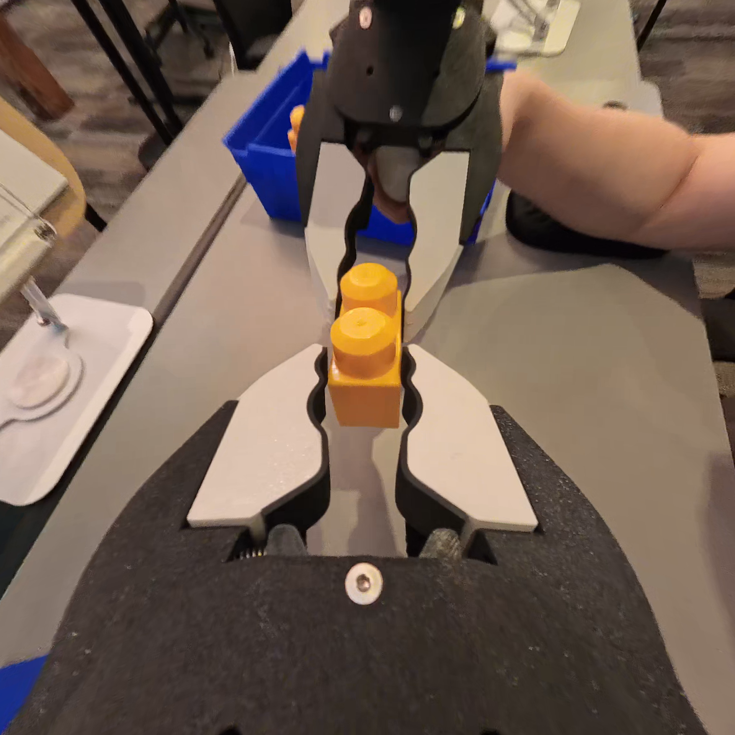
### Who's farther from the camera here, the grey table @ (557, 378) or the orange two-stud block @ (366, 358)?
The grey table sits farther back.

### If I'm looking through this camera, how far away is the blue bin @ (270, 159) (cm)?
Close to 33 cm.

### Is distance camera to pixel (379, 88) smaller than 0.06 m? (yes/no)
no

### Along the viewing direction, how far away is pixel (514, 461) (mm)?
Roughly 76 mm.

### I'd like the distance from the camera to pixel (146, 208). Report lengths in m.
I'd estimate 0.46 m.

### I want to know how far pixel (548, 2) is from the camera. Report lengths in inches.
Looks like 26 in.

